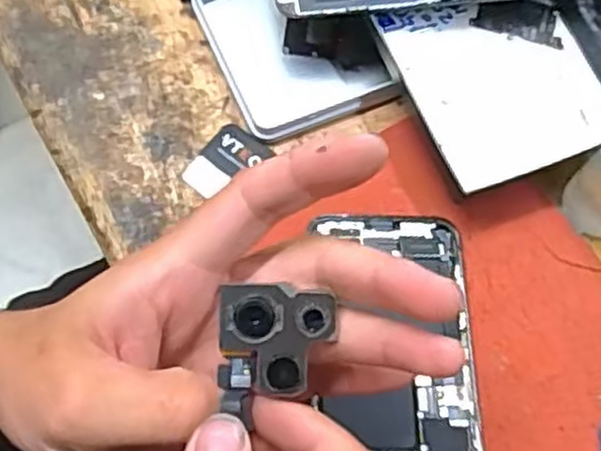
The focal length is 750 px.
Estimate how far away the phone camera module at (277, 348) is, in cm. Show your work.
Edges: (250, 283), (250, 430)
Real span ≈ 4.9 cm
Apparent span = 430 - 283 = 147 px
Distance = focal length × real span / apparent span = 750 × 4.9 / 147 = 25.0 cm
